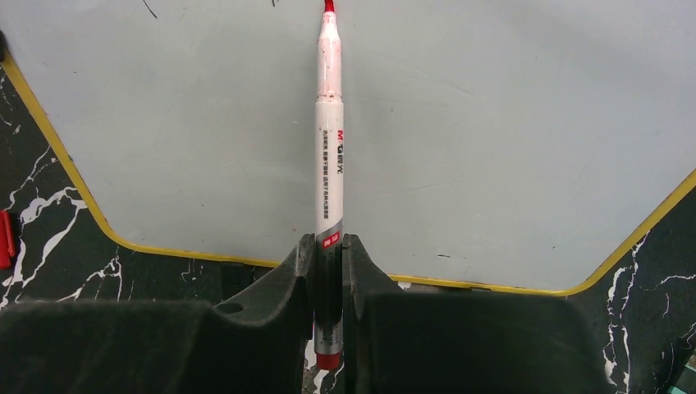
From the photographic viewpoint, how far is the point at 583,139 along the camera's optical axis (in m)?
0.15

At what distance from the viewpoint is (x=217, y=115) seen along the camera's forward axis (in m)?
0.15

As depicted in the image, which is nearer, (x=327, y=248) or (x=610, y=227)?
(x=327, y=248)

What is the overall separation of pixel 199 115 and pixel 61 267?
0.18m

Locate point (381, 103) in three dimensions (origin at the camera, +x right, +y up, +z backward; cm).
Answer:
(1.3, 3.9, -14.1)

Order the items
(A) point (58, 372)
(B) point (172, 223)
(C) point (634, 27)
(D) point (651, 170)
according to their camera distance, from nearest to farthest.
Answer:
1. (A) point (58, 372)
2. (C) point (634, 27)
3. (D) point (651, 170)
4. (B) point (172, 223)

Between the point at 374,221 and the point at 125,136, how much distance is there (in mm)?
126

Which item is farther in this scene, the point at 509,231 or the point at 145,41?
the point at 509,231

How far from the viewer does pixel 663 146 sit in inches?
5.73

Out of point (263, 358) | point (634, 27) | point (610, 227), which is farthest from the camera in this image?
point (610, 227)

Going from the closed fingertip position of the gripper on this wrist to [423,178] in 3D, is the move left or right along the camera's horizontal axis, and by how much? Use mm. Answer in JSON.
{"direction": "right", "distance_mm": 43}

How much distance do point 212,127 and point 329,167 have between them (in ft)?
0.21

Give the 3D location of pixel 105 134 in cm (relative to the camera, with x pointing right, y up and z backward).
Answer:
(-11.1, 3.0, -16.1)

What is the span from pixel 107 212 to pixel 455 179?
0.19 metres

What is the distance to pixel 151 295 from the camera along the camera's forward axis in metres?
0.24

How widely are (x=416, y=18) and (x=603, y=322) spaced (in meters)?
0.25

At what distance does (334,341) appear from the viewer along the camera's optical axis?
0.13m

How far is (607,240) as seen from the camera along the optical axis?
7.30 inches

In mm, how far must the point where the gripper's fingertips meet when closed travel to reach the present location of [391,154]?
48

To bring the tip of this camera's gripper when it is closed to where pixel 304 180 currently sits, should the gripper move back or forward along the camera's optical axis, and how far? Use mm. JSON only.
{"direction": "forward", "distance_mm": 23}

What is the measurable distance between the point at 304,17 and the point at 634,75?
11.9cm

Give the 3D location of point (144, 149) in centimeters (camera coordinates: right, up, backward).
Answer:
(-9.6, 2.4, -16.6)

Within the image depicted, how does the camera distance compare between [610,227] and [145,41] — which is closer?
[145,41]

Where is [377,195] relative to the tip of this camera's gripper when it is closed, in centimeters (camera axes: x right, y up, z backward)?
(2.2, 2.0, -2.7)

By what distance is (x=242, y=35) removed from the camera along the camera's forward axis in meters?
0.13

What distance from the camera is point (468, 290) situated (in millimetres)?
230

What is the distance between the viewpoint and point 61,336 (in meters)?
0.03
